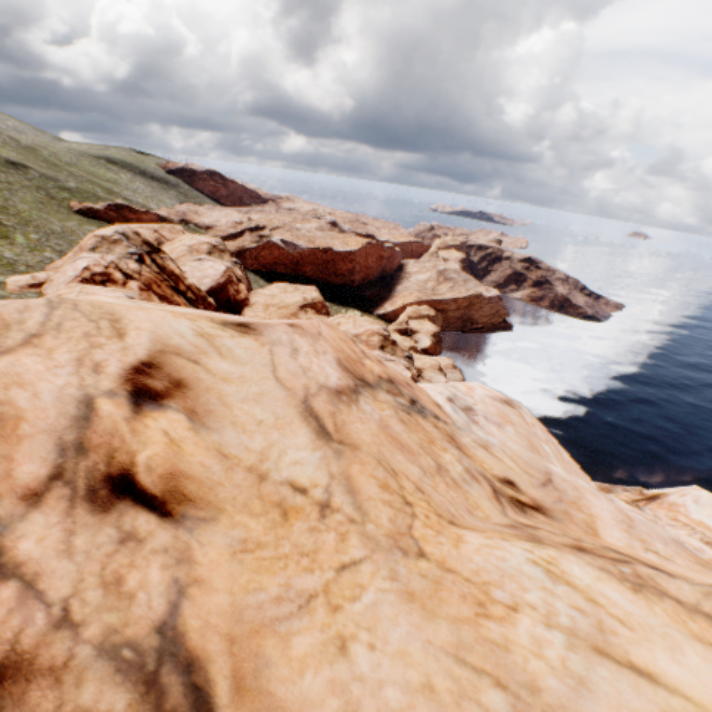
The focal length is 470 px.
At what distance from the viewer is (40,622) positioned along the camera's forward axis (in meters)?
3.05

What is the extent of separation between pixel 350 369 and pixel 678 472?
58.8 m

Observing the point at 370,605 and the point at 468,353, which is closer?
the point at 370,605

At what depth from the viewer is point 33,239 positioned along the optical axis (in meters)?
47.2

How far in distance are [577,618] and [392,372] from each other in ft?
21.5

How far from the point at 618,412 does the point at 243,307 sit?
5131cm

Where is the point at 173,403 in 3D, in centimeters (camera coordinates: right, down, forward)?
(-229, 59, 567)

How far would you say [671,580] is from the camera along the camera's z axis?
6.74 m

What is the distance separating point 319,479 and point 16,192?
7153 cm

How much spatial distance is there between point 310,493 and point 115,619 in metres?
2.63

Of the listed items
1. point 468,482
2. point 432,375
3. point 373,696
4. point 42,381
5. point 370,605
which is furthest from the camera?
point 432,375

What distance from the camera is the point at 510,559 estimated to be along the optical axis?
606 cm

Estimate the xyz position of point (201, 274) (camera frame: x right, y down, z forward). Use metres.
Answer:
(-18.31, -9.46, 54.01)

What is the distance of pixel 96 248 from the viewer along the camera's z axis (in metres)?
42.2

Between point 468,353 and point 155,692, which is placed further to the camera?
point 468,353

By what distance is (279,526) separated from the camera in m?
4.95

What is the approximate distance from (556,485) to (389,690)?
8264 millimetres

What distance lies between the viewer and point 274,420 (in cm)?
635

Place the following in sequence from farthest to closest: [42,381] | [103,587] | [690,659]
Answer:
[690,659] → [42,381] → [103,587]

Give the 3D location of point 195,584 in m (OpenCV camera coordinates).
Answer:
(-1.38, 1.96, 3.88)

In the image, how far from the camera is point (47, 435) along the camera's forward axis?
4.44 metres

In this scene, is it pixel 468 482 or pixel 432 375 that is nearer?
pixel 468 482

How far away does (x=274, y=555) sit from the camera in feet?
15.0
